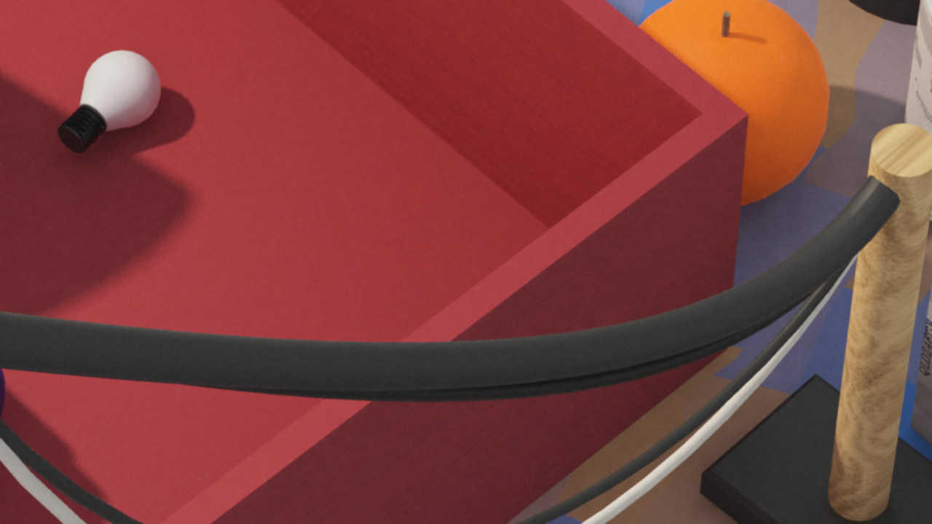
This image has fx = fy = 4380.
[request] i need the depth for pixel <348, 108>
Reply in plain English.
[reply] 4.8 ft or so.
[request] Pixel <834, 509> and the bulb seen at <112, 99>: distance? Reply in plain English.
[reply] roughly 0.9 ft
[request] From the camera's viewpoint, is the bulb seen at <112, 99> closer in than pixel <694, 419>?
[reply] no
[request] Estimate the camera's range to pixel <75, 447>. Reply in plain English.
[reply] Around 4.5 ft.
[request] Quick one: depth of pixel <30, 49>? Reply in plain English.
[reply] I'd estimate 4.8 ft.
